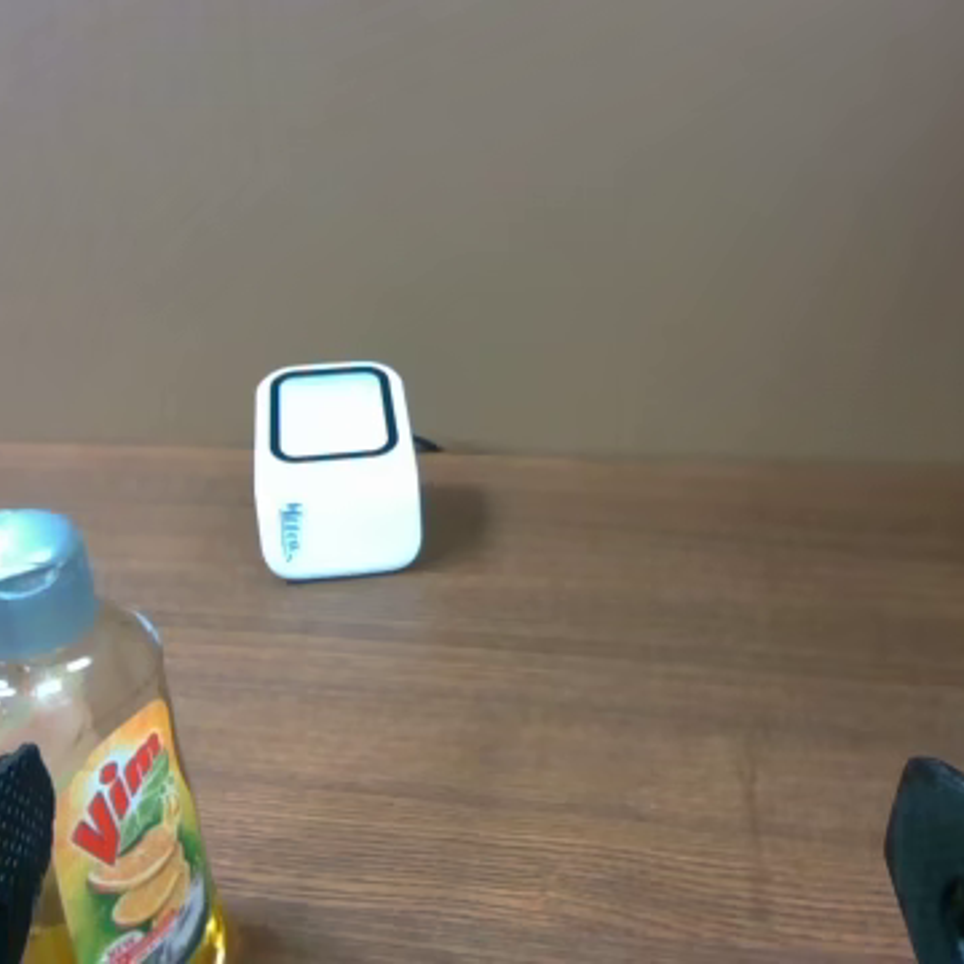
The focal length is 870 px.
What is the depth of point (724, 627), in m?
0.441
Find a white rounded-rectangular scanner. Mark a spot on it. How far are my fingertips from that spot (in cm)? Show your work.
Where the fingertips would meet: at (468, 798), depth ≈ 9.5 cm
White rounded-rectangular scanner: at (333, 437), depth ≈ 49.9 cm
Forward = object depth - fingertip depth = 49.9 - 9.5 = 40.4 cm
Right of the fingertips ≈ -7.8 cm
Down from the fingertips ≈ -5.9 cm
Distance = √(forward² + right² + down²) = √(40.4² + (-7.8)² + (-5.9)²) = 41.6 cm
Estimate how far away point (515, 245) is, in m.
0.577
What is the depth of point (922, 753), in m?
0.358
